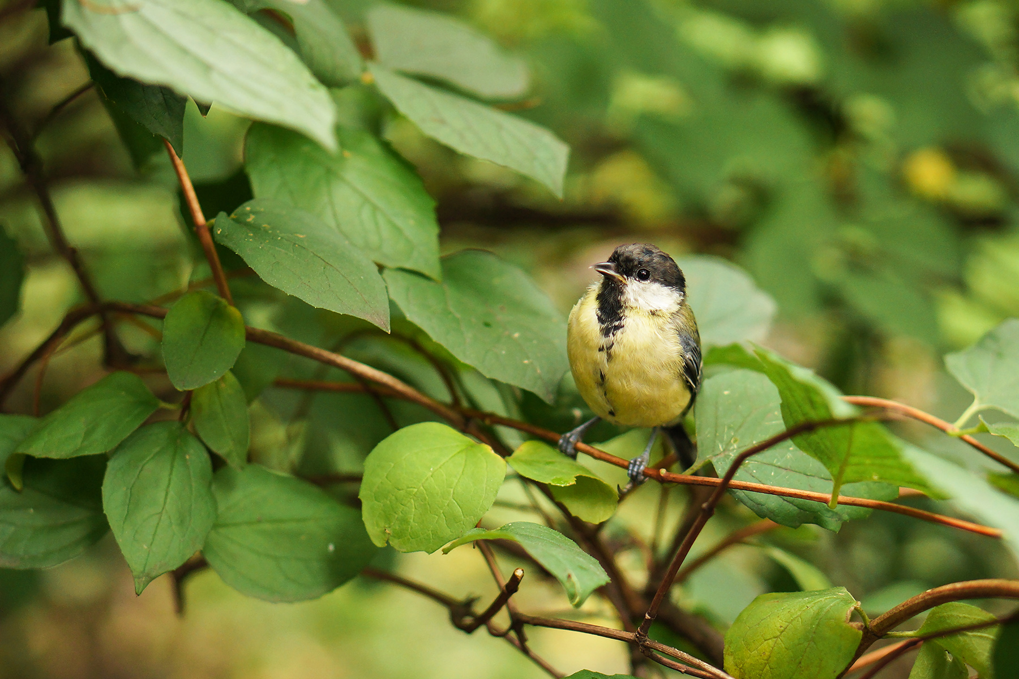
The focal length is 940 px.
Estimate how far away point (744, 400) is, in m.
0.313
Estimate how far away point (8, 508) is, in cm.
28.3
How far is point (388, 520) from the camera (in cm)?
27.6
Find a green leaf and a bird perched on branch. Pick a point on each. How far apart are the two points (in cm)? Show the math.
Green leaf: pixel (478, 129), depth ≈ 32.8 cm
Bird perched on branch: pixel (637, 349), depth ≈ 36.2 cm
Difference across the image ≈ 9.8 cm
Depth difference = 36.2 − 32.8 = 3.4 cm
Total distance = √(difference across the image² + depth difference²) = √(9.8² + 3.4²) = 10.4 cm
